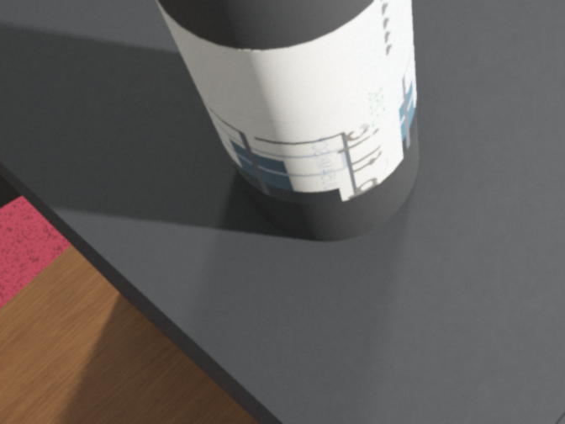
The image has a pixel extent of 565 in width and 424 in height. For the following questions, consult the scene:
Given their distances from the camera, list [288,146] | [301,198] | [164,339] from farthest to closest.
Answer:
1. [164,339]
2. [301,198]
3. [288,146]

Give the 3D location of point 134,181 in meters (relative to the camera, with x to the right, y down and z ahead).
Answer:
(-0.065, -0.013, 0.429)

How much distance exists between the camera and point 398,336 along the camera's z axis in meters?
0.385

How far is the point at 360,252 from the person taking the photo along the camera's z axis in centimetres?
40.1

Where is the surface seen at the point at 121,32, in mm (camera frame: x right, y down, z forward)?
(-76, -84, 460)

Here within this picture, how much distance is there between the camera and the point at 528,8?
1.416 feet

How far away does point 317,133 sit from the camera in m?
0.315

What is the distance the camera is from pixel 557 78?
1.368ft

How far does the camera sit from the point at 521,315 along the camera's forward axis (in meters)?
0.381

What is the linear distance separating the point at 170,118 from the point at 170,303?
8.6 centimetres

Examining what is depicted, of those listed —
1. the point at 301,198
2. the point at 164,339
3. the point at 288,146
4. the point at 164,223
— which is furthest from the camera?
the point at 164,339

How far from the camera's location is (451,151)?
1.351ft

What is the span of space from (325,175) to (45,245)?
27.39 inches

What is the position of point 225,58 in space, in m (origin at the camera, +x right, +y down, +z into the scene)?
(-0.016, -0.043, 0.276)

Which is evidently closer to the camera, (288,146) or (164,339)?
(288,146)

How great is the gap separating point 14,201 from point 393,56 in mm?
778

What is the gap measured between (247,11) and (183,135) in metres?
0.188

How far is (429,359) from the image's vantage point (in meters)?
0.380

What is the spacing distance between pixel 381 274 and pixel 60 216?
14.3 cm

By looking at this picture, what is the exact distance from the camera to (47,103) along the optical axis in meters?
0.451
